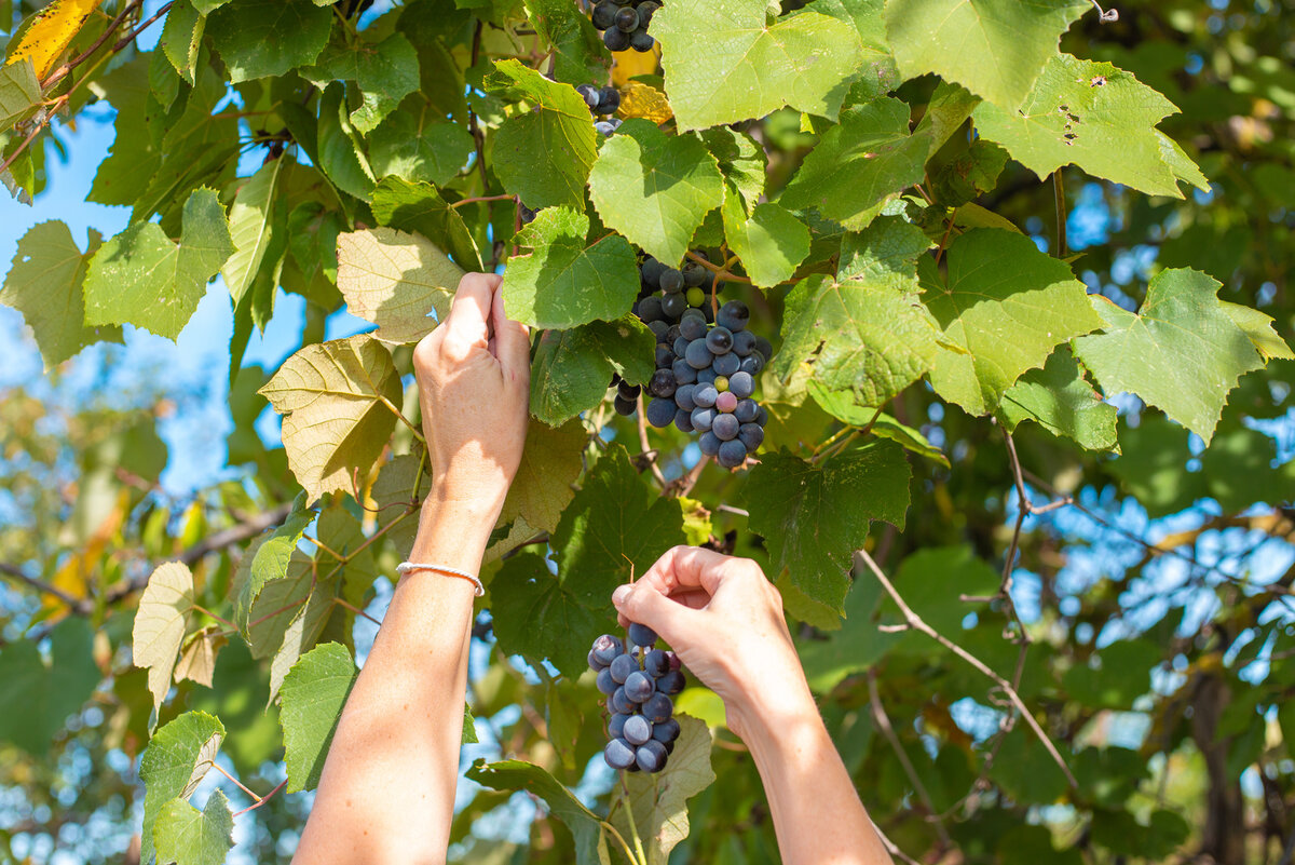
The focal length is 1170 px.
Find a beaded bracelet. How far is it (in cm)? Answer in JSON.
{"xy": [441, 570], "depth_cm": 70.8}
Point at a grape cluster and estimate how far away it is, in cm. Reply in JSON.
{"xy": [700, 364], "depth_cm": 68.4}
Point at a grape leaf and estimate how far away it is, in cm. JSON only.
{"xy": [1087, 124], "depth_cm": 65.7}
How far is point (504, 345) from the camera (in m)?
0.727
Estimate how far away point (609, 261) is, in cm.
68.2
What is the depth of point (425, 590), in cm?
70.5
